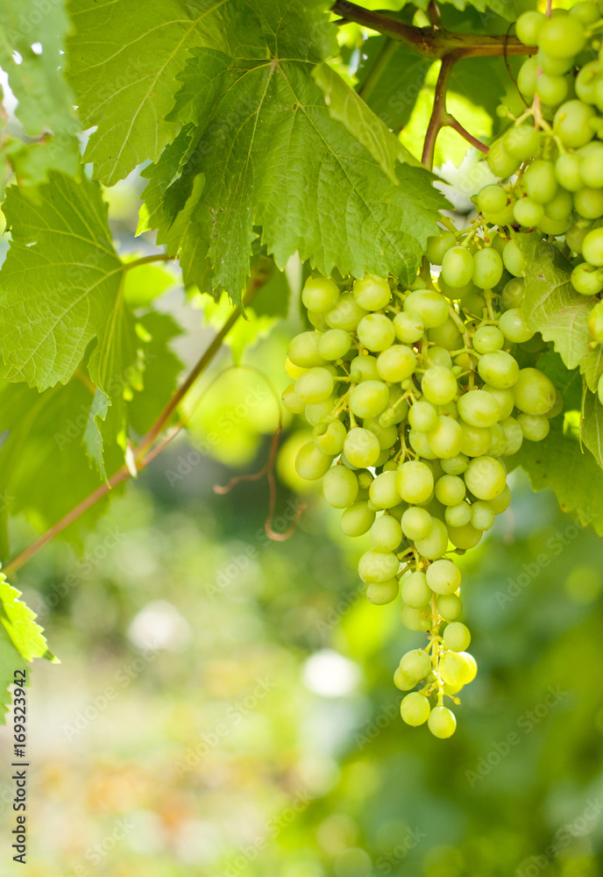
the grape leaf near 361,121 / the bunch of green grapes near 420,437 distance: 5.0 inches.
sensor-to-grape leaf near 361,121 distance: 16.4 inches.
viewer distance to the bunch of green grapes near 420,437: 17.4 inches.
measured depth of pixel 96,65: 18.4 inches.
pixel 350,196 / pixel 96,65 distance: 4.8 inches.
